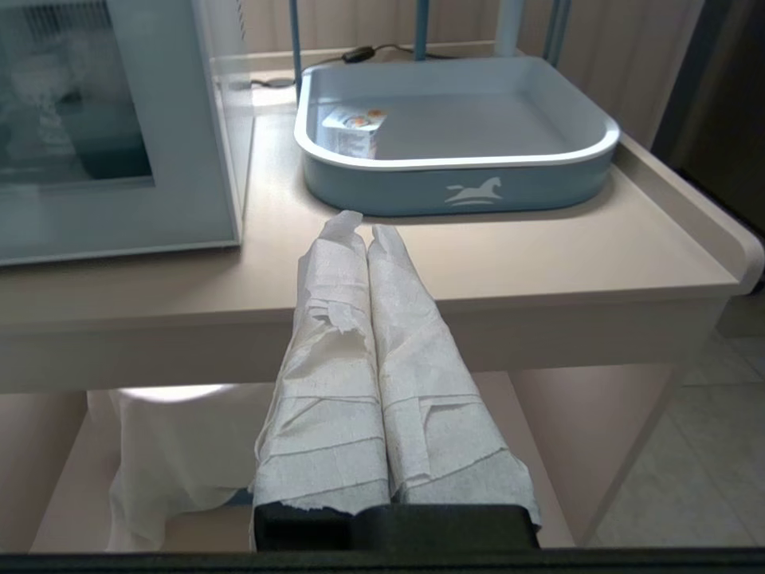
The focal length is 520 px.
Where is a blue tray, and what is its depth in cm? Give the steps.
Position in the image: (460, 180)
Opposite edges: (295, 141), (617, 125)
Apparent size = sqrt((617 - 295)^2 + (141 - 125)^2) = 322 px
True size: about 34.6 cm
Distance = focal length * true size / apparent size = 520 * 34.6 / 322 = 55.9 cm
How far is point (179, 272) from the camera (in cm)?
47.9
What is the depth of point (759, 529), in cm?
114.1
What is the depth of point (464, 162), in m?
0.505
